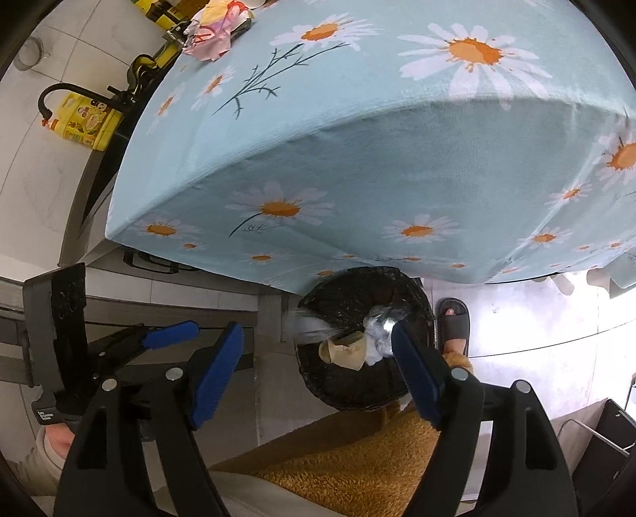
<question>Say the depth of the black liner @ 346,294.</question>
<answer>Somewhere near 44.8 cm.</answer>
<question>Estimate the extra distance from the camera to point 324,380 compared with the daisy tablecloth @ 357,131.</question>
<answer>My estimate is 34.5 cm.</answer>
<question>Which has the larger depth value, the tan paper cup @ 343,350 or point 303,130?</question>
<answer>The tan paper cup @ 343,350 is further.</answer>
<question>Distance of point 377,403 from the lens?</question>
<answer>Estimated at 35.0 cm.</answer>
